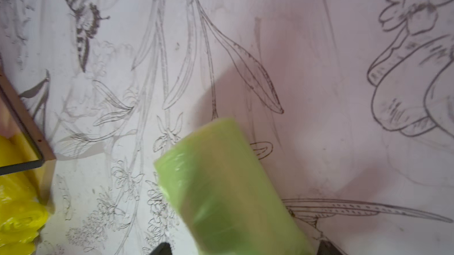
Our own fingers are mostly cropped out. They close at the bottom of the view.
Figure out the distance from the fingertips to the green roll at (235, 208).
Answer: 2.4 cm.
